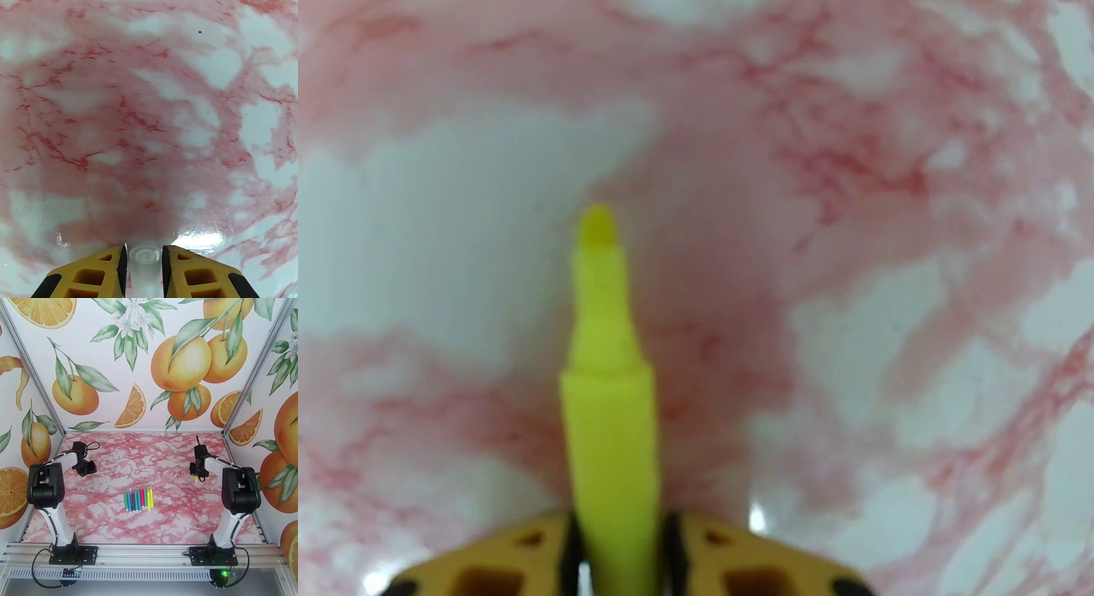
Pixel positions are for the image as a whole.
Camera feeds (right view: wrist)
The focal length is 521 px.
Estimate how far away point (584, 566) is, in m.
0.09
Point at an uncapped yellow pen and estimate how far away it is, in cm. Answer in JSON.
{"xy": [607, 422], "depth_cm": 7.6}
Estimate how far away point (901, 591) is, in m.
0.10
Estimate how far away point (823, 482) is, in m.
0.09
